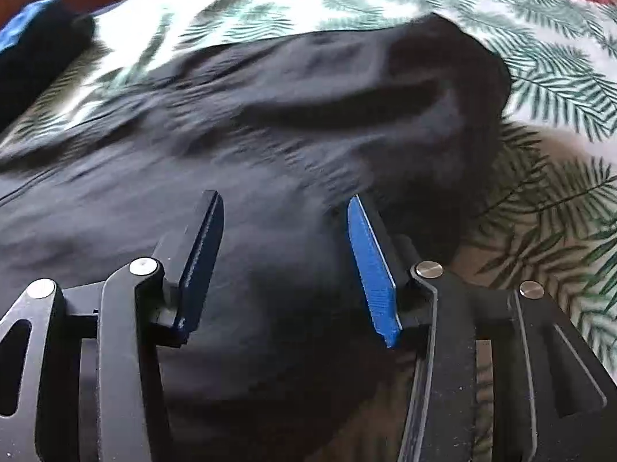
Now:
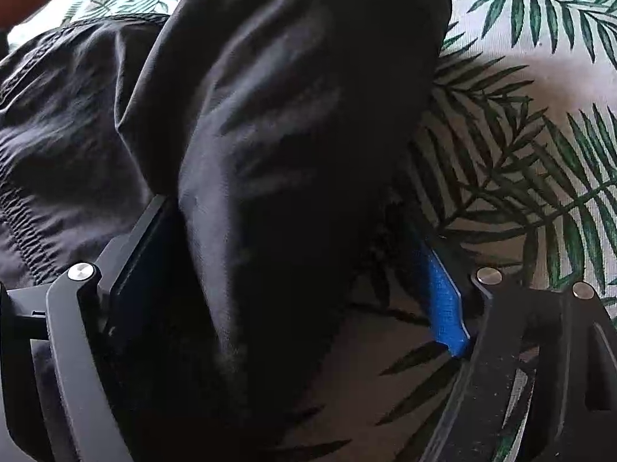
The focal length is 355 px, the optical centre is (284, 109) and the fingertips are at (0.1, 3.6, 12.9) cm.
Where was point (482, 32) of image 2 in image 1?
[514, 110]
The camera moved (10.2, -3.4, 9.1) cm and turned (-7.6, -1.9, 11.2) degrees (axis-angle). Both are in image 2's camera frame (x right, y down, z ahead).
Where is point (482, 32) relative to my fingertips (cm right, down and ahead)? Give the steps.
Match in image 1: (514, 110)
Lens distortion: too large to triangulate
Estimated depth ≈ 16.9 cm
Right of the camera ≈ 10.8 cm
Down from the camera ≈ -4.2 cm
From the fingertips = (right, down, depth) - fingertips = (10.8, -4.2, 16.9) - (0.1, 3.6, 12.9) = (10.7, -7.8, 4.0) cm
Between the fingers? no
